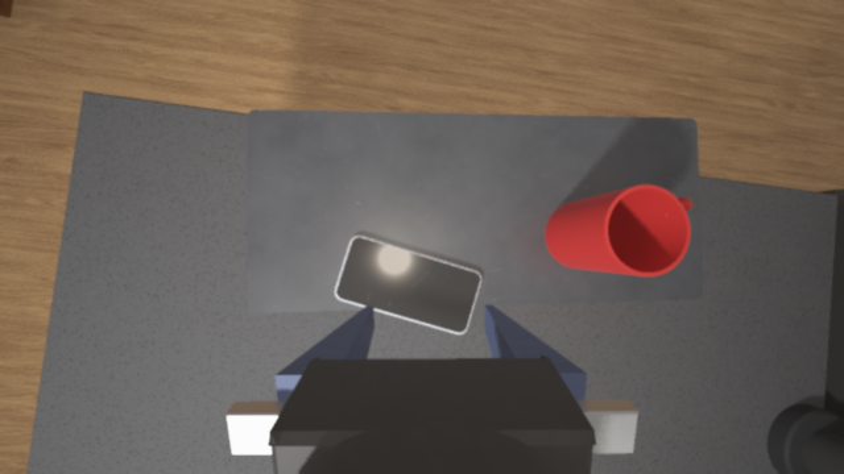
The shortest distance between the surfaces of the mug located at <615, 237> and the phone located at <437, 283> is 3.2 in.
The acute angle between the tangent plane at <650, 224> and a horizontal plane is 90 degrees.
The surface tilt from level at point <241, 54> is 0 degrees.
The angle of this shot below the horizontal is 84 degrees.
